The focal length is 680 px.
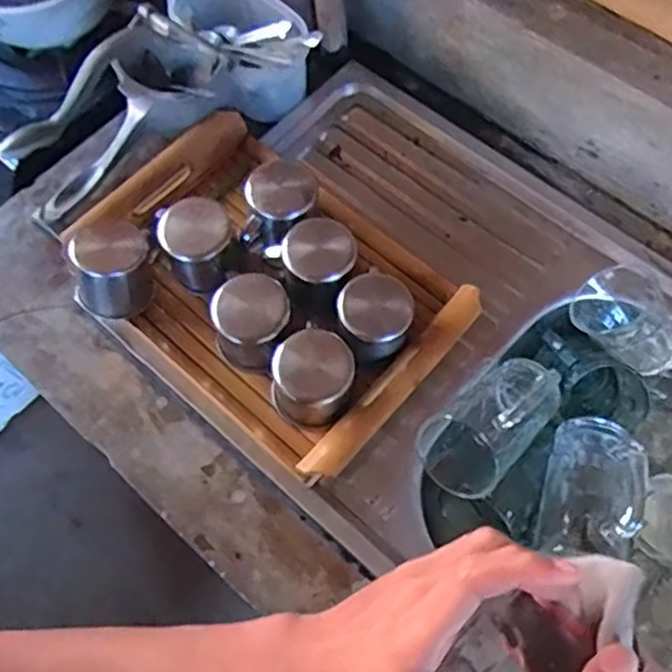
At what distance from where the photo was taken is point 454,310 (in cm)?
60.2

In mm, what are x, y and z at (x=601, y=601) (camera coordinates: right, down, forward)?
(127, 127, 326)

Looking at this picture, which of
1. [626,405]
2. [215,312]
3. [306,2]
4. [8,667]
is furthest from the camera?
[306,2]

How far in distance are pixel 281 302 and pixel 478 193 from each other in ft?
0.856

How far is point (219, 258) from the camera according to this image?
23.50 inches

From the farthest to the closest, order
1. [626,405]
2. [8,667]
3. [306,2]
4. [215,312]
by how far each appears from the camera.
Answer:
1. [306,2]
2. [626,405]
3. [215,312]
4. [8,667]

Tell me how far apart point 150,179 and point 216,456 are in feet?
0.911

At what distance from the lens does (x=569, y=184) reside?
71.9 centimetres

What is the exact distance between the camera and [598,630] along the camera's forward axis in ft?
1.047

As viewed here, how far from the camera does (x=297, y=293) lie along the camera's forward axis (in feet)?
2.060

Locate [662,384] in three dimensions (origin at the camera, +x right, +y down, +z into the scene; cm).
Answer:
(32.0, 4.7, 67.0)

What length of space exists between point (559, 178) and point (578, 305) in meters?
0.159

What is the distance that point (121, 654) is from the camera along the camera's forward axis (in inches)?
14.82

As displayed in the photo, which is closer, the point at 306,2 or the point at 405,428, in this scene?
the point at 405,428

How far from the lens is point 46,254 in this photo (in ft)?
2.228

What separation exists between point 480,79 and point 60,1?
0.460 metres

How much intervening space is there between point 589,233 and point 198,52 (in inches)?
16.52

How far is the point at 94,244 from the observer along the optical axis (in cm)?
58.6

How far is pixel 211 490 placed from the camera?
1.914 feet

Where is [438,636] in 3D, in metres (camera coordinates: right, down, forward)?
(0.045, 0.132, 0.300)

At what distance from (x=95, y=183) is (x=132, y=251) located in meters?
0.155

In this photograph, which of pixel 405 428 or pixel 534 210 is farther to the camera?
pixel 534 210

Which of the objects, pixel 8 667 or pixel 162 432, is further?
pixel 162 432
